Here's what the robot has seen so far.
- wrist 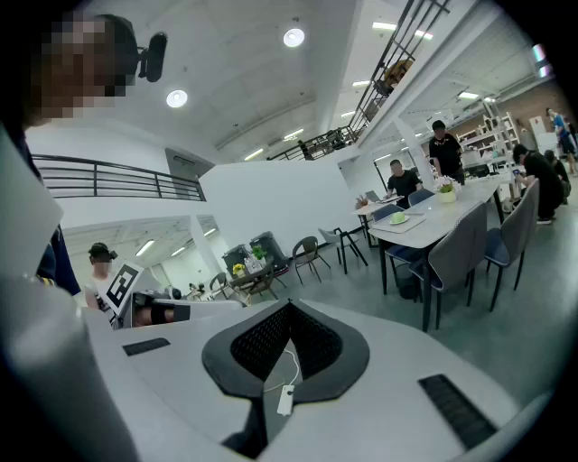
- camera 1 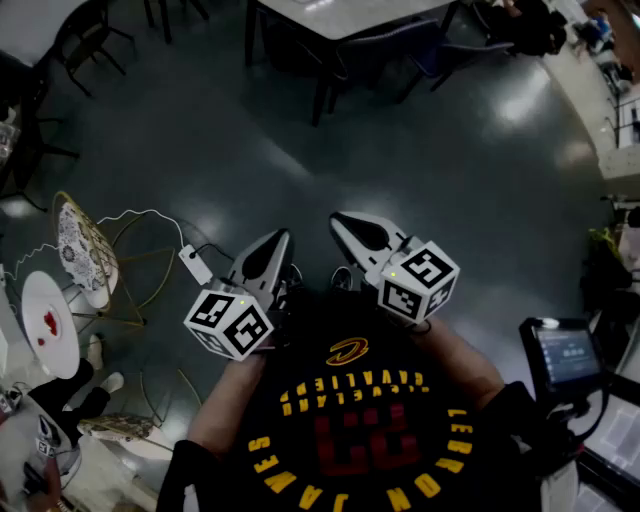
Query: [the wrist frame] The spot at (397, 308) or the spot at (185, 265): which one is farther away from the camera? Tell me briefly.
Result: The spot at (185, 265) sits farther back.
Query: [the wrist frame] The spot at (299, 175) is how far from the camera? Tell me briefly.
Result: That's 3.51 meters.
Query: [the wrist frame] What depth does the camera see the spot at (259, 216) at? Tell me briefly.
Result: Roughly 3.66 meters from the viewpoint.
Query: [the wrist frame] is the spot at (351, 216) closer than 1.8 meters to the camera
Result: nope
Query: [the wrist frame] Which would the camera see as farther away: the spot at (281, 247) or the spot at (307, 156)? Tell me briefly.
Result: It's the spot at (307, 156).
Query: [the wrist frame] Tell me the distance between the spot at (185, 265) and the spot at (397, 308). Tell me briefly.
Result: Looks like 6.19 meters.
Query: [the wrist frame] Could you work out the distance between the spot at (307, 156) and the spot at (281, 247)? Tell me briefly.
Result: 3.68 meters
